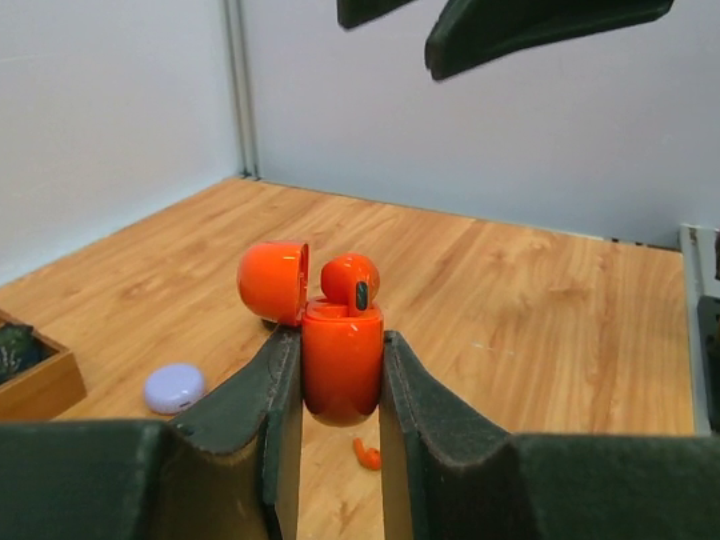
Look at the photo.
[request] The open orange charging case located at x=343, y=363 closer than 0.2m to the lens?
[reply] Yes.
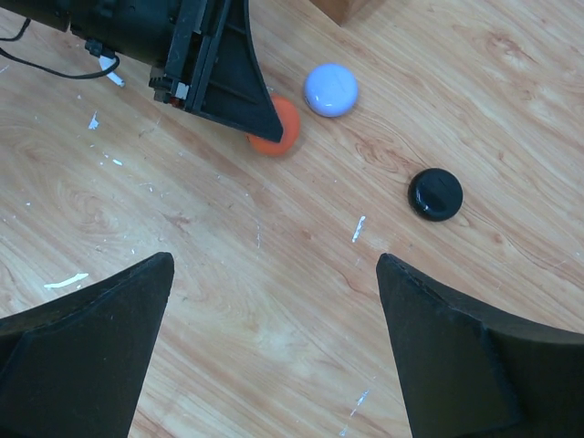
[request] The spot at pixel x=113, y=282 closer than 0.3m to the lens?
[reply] Yes.
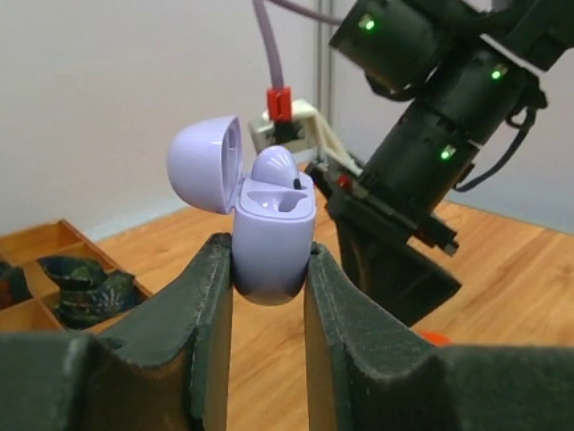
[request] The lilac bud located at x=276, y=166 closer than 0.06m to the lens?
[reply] No.
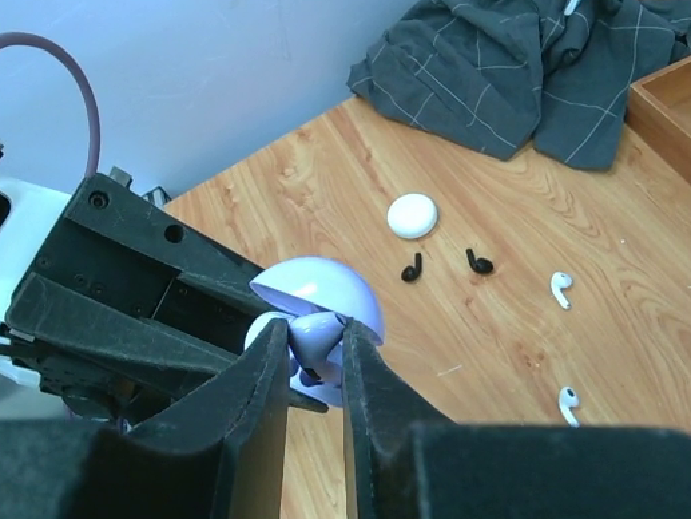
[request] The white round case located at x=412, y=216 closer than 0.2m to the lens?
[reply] No.
